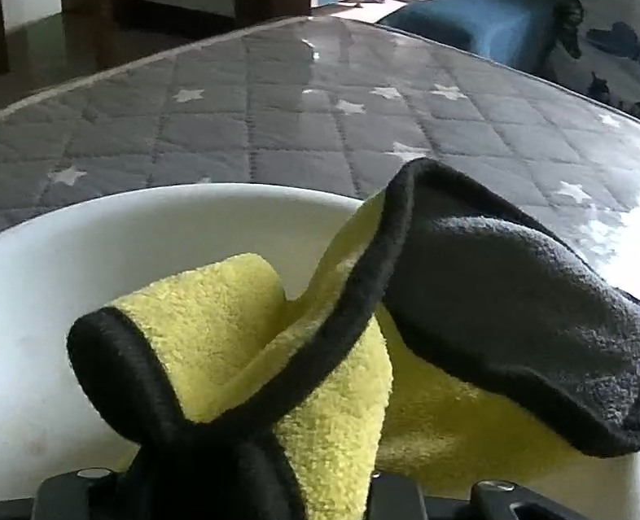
Query: Say how much deeper the spot at x=279, y=142 sits than the spot at x=262, y=493.
[A] 86.1 centimetres
[B] 47.6 centimetres
[C] 26.3 centimetres
Result: [C]
Query: Estimate the true distance between the spot at x=279, y=142 and the spot at x=172, y=342.
[A] 49.4 centimetres
[B] 26.1 centimetres
Result: [B]
Query: I'm trying to tell which is farther from the camera, the spot at x=172, y=342 or the spot at x=197, y=15.
[A] the spot at x=172, y=342
[B] the spot at x=197, y=15
Result: [B]
Query: Please tell me the depth of the spot at x=140, y=211 as seen from the camera.
[A] 35.6 centimetres
[B] 20.4 centimetres
Result: [B]
Query: Depth reading at the spot at x=177, y=149?
[A] 19.7 centimetres
[B] 11.8 centimetres
[C] 32.8 centimetres
Result: [C]
